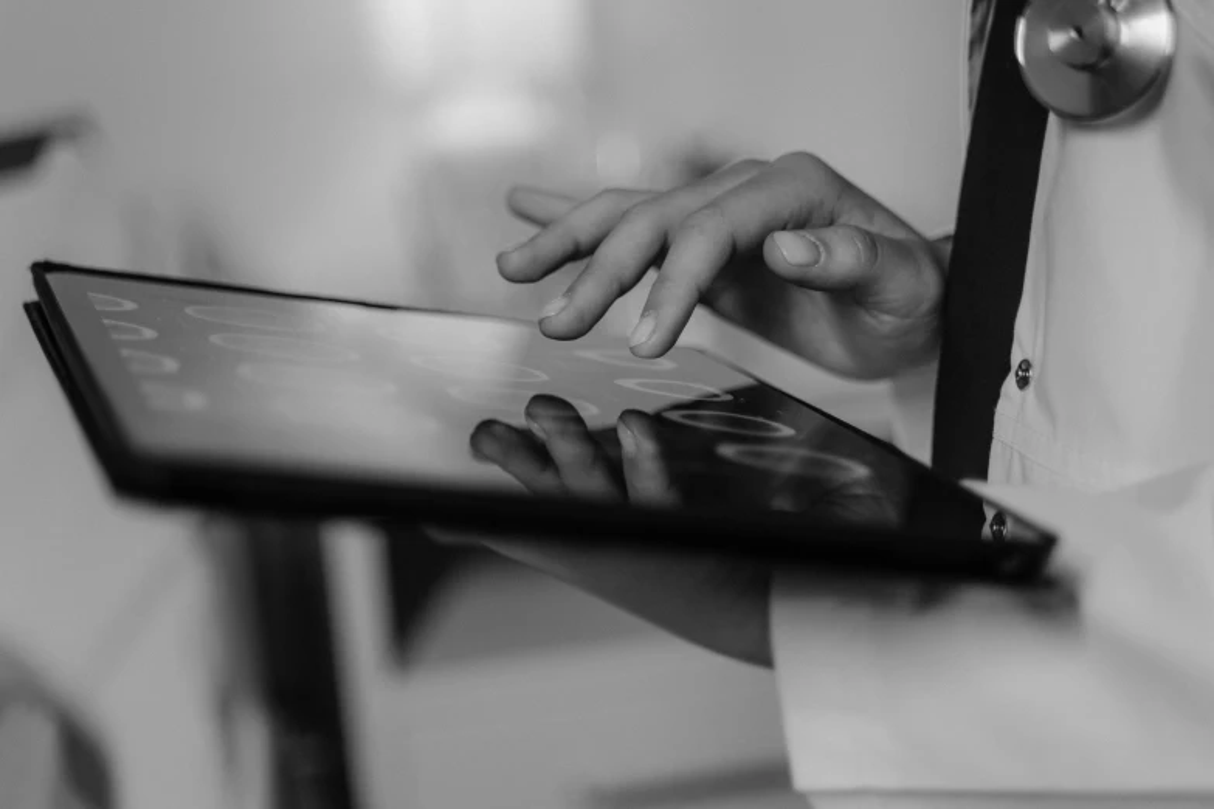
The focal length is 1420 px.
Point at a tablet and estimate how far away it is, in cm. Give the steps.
Location: (486, 434)
Edges: (44, 349), (1051, 543)
Span in the image = √((1051 − 44)² + (543 − 349)²) = 1026 px
Actual span ≈ 26.0 cm
Distance from the camera = focal length × actual span ÷ span in the image = 1420 × 26.0 ÷ 1026 = 36.0 cm
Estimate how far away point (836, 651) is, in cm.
40.0
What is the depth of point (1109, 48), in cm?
45.7
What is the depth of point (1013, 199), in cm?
52.5
